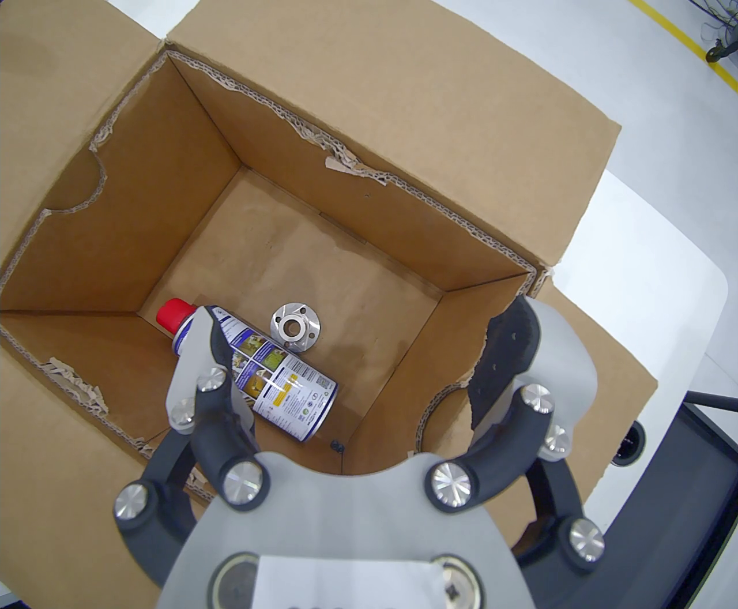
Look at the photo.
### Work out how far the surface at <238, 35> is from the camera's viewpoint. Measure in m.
0.175 m or so.

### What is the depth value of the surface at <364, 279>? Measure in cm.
The depth is 32.2 cm.

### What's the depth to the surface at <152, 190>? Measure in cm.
23.7 cm from the camera.

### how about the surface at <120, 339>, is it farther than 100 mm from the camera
Yes.

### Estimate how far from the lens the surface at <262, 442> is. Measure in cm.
It's about 23.4 cm away.

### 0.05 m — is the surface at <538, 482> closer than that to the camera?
No.

